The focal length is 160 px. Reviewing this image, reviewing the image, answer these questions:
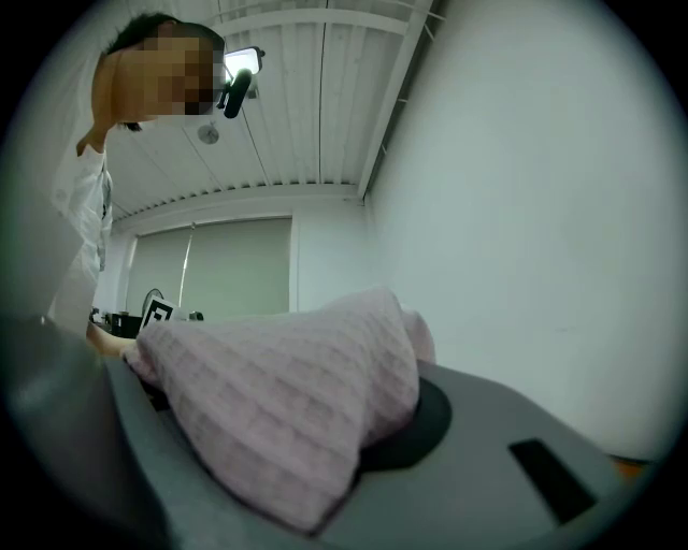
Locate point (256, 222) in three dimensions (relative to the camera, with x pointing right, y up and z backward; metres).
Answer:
(-1.295, 0.700, -2.131)

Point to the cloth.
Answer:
(278, 403)

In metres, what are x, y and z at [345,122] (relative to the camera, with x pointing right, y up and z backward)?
(-0.003, 1.431, -1.247)

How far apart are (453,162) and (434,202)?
0.249m

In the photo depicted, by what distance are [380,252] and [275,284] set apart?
133.2cm

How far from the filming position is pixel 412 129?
92.5 cm

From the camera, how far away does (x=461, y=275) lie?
68.6 cm

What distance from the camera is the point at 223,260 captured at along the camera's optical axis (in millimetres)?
1948

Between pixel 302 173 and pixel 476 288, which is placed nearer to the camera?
pixel 476 288

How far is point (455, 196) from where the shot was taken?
677 mm

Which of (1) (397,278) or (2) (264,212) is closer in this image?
(1) (397,278)

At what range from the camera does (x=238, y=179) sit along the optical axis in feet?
5.855

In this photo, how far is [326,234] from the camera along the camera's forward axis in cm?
200.1

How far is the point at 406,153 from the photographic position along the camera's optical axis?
1.067 meters

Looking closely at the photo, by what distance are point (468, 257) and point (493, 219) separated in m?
0.209

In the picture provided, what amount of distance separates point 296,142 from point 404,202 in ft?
4.275

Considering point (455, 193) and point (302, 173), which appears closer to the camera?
point (455, 193)

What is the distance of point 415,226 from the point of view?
108.4cm
